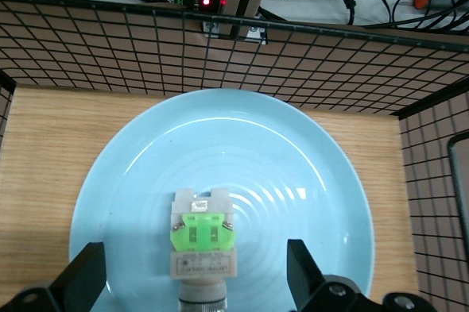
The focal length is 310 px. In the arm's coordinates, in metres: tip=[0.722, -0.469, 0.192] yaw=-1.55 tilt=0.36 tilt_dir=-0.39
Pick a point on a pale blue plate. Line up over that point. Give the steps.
Pale blue plate: pixel (243, 141)
Going straight down, the gripper lands at: (196, 245)
Gap right in the picture ≈ 0.035 m
Gap up in the picture ≈ 0.066 m
Picture right, in the arm's axes = (cos(yaw), sin(yaw)) = (cos(-1.55), sin(-1.55)) = (0.021, -1.000)
Picture up, in the arm's axes = (-sin(yaw), cos(yaw)) = (1.000, 0.021)
Move = gap right × picture right + gap up × picture up = 0.035 × (0.021, -1.000) + 0.066 × (1.000, 0.021) = (0.067, -0.034) m
Goal = tip + move = (0.722, -0.469) + (0.067, -0.034) = (0.789, -0.503) m
Distance to move = √(0.067² + (-0.034)²) = 0.075 m
Lined up before moving (within 0.02 m)? 0.075 ≥ 0.02, so no
